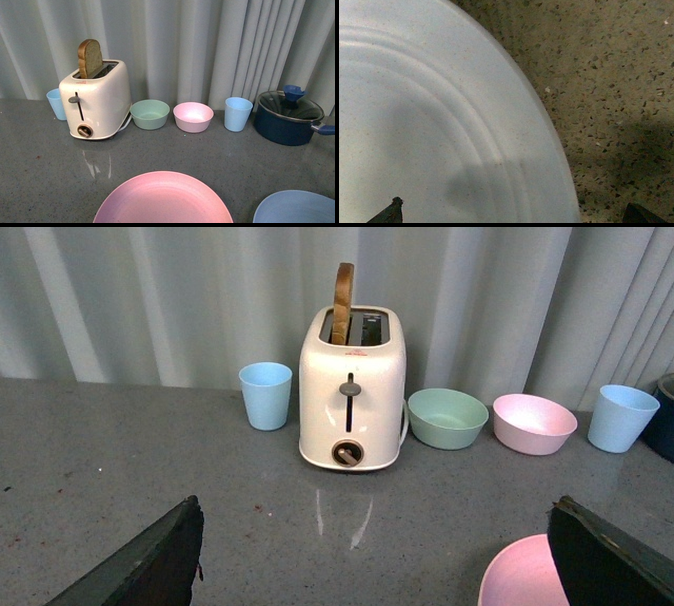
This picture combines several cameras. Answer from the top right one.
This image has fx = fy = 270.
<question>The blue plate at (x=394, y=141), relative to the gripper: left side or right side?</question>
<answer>From what I can see, left.</answer>
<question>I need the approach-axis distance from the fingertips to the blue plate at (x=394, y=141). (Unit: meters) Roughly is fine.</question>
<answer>Around 0.03m forward.</answer>
